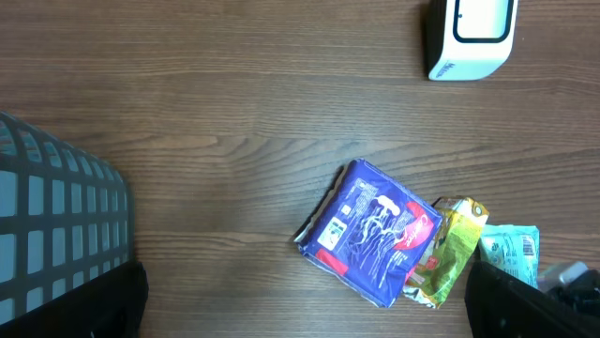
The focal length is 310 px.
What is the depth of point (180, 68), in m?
0.409
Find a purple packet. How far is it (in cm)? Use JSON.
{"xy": [363, 239], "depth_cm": 34.0}
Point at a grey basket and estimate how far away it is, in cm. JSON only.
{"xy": [66, 196], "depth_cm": 23.2}
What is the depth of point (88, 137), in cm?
39.1
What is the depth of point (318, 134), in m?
0.411
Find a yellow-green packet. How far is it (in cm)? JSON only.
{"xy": [465, 214], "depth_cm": 36.0}
